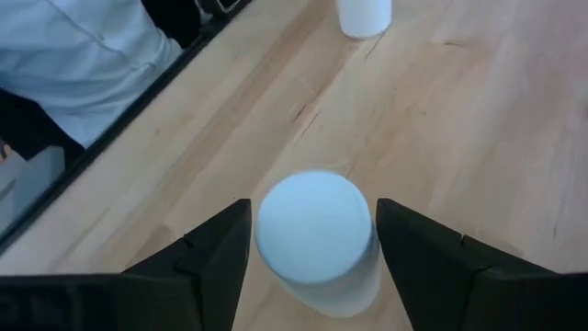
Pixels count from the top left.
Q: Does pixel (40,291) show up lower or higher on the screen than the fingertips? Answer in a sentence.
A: Pixel (40,291) is lower in the camera image.
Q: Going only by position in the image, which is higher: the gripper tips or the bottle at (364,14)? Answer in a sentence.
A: In the image, the bottle at (364,14) appears higher than the gripper tips.
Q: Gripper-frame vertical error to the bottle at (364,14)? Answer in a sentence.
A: Offset is 3.2 in up.
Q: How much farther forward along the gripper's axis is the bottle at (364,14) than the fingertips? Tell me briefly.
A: 5.9 in in the pointing direction.
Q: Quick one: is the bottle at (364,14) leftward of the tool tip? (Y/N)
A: N.
